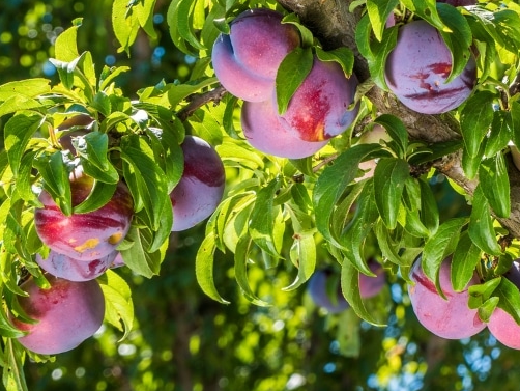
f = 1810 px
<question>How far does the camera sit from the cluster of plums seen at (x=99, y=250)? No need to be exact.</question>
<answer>~0.87 metres</answer>
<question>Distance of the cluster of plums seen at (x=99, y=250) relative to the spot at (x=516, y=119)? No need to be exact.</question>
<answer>~0.21 metres</answer>
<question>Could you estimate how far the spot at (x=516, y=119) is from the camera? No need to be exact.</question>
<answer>~0.84 metres</answer>
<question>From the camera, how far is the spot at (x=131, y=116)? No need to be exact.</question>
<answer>~0.86 metres</answer>
